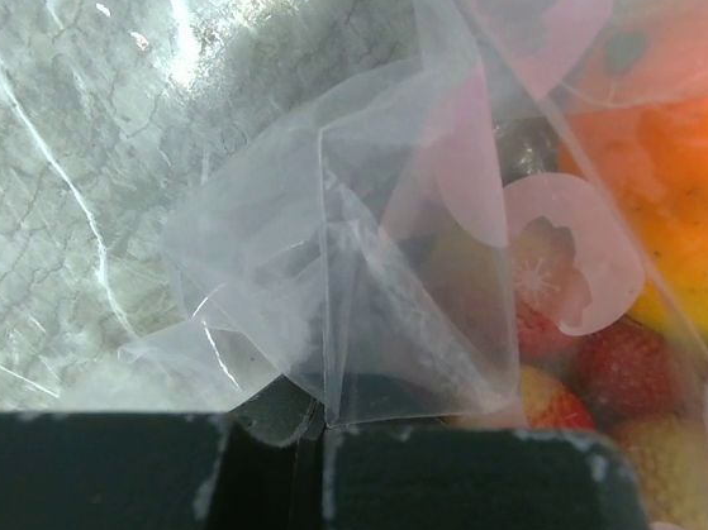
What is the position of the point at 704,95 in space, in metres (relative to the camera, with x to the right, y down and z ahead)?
(0.083, -0.040, 0.115)

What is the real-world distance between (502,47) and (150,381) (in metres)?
0.144

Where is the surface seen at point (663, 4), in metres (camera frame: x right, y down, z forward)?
(0.069, -0.058, 0.108)

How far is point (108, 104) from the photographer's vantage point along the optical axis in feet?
0.384

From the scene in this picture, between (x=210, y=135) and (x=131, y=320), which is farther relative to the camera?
(x=131, y=320)

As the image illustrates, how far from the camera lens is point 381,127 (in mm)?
120

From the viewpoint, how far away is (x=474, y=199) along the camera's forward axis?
0.130 metres

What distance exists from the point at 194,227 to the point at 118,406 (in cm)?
7.9

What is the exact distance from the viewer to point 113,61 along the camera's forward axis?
4.41 inches

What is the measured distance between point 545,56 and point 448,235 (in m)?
0.049

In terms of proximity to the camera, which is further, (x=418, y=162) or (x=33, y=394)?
(x=33, y=394)

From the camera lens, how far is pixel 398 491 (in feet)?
0.100

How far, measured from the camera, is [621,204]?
12.8cm

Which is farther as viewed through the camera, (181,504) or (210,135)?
(210,135)

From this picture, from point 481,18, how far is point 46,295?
0.457 ft

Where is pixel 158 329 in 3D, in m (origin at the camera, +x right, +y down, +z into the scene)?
(-0.060, 0.020, 0.153)

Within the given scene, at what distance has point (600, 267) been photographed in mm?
134

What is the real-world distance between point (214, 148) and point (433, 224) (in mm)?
59

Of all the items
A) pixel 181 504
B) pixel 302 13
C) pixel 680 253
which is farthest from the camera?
pixel 680 253

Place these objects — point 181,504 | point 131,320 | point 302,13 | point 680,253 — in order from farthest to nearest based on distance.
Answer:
point 131,320, point 680,253, point 302,13, point 181,504

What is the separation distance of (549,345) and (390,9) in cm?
10.0

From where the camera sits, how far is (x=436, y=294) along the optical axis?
0.455 feet

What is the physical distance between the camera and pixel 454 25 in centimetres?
10.8
